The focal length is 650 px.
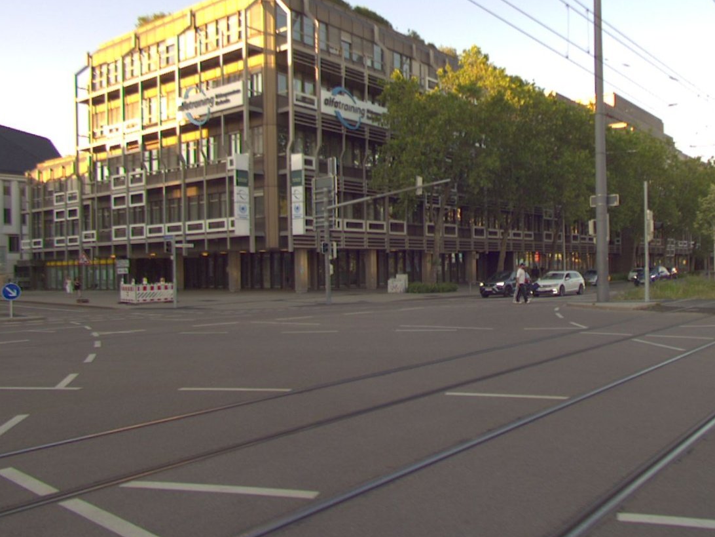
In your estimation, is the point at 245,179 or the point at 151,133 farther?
the point at 151,133

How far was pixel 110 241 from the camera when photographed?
55.3 metres

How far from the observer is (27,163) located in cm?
8443

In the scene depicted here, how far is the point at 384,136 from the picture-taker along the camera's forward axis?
2003 inches

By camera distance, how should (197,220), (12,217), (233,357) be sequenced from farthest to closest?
(12,217) > (197,220) > (233,357)

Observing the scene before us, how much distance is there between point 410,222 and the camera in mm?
55730

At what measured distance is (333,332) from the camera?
664 inches

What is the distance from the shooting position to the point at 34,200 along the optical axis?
7079 centimetres

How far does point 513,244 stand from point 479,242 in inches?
263

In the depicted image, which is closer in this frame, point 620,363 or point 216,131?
point 620,363

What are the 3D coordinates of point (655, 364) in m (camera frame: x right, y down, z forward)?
(4.57, 1.42, 9.60)

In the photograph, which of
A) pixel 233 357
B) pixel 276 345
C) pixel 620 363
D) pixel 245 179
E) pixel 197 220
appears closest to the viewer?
pixel 620 363

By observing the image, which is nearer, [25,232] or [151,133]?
[151,133]

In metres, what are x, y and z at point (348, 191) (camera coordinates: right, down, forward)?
(-0.55, -5.65, 49.80)

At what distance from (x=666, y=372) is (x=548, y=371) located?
66.4 inches

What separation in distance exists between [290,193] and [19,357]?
101 ft

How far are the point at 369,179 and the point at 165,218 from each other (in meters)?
15.5

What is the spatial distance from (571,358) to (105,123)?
181 ft

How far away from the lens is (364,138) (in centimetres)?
4881

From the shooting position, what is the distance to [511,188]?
47.3 meters

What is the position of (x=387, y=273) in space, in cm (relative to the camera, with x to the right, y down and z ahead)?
(272, 38, 5780)

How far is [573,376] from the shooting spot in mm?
8799

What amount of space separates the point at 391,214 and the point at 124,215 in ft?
77.9
